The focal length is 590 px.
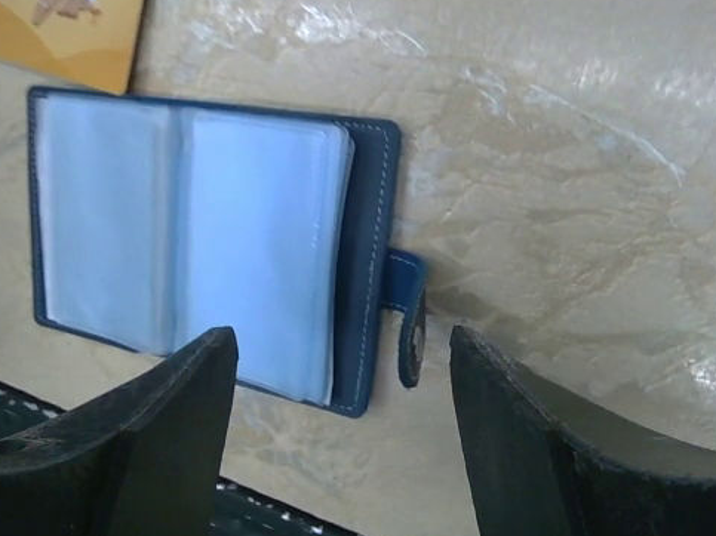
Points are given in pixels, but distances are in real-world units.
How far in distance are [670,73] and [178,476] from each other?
0.157 metres

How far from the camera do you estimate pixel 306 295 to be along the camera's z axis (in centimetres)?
19.4

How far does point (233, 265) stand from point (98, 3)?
11.2 cm

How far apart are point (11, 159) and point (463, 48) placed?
0.645 ft

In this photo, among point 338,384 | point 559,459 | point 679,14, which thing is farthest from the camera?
point 338,384

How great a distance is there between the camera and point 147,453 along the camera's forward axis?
0.083 meters

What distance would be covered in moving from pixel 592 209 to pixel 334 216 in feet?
0.253

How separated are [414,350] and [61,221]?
0.519ft

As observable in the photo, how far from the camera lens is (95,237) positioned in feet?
0.746

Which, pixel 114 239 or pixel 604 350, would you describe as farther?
pixel 114 239

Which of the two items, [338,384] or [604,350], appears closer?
[604,350]

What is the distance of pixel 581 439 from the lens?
7.7 centimetres

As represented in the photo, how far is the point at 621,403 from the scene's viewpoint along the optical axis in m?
0.181

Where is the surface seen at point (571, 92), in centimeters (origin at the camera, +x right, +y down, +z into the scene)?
(6.1, -5.0, 16.8)

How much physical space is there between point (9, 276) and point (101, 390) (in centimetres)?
6.8

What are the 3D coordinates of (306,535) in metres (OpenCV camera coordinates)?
(-0.021, 0.108, 0.232)

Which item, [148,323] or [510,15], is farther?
[148,323]

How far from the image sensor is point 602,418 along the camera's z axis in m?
0.087

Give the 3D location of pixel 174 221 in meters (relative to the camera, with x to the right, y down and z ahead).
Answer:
(-0.067, -0.017, 0.212)

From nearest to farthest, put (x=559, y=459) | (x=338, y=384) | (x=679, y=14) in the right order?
1. (x=559, y=459)
2. (x=679, y=14)
3. (x=338, y=384)

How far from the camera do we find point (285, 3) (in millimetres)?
191

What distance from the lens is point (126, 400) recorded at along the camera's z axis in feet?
0.305

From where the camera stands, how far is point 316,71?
19.2 cm
